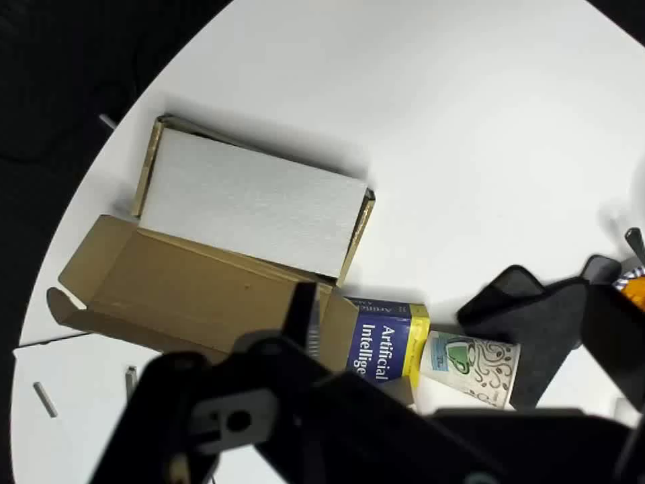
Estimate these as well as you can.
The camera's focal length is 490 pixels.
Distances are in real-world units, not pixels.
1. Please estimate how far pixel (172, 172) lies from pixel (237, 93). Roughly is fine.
about 12 cm
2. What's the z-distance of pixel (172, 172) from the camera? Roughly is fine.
about 56 cm
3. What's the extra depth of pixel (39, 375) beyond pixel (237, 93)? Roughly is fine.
about 16 cm
